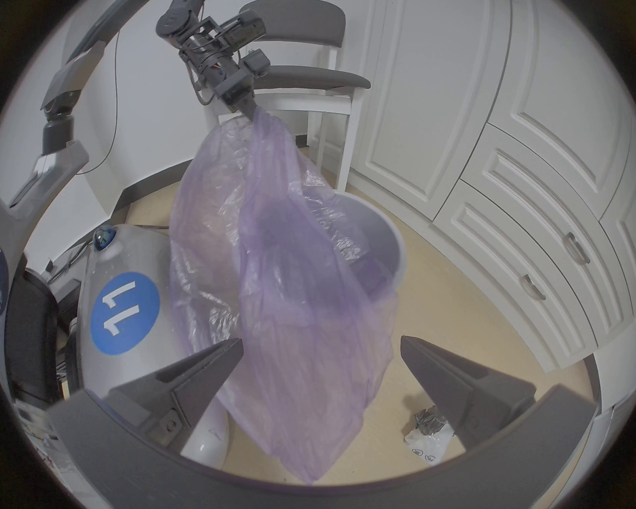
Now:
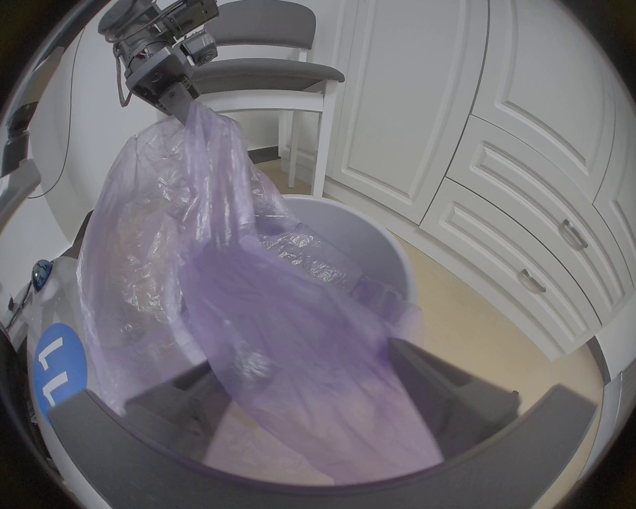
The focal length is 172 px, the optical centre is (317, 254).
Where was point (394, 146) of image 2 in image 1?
[414, 146]
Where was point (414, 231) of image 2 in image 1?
[428, 226]
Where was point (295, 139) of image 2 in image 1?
[323, 130]
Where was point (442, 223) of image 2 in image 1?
[454, 221]
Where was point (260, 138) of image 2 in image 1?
[293, 127]
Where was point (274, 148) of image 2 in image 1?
[303, 136]
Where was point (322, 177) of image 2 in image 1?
[346, 170]
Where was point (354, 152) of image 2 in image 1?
[378, 148]
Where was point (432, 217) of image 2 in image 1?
[445, 215]
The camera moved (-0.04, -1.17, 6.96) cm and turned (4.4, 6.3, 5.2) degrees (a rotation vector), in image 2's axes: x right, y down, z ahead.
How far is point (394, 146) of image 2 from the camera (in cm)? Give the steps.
Match in image 1: (414, 146)
Lens distortion: too large to triangulate
Depth: about 44.9 cm
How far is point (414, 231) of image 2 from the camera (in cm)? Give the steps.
Match in image 1: (428, 226)
Lens distortion: too large to triangulate
Depth: about 54.0 cm
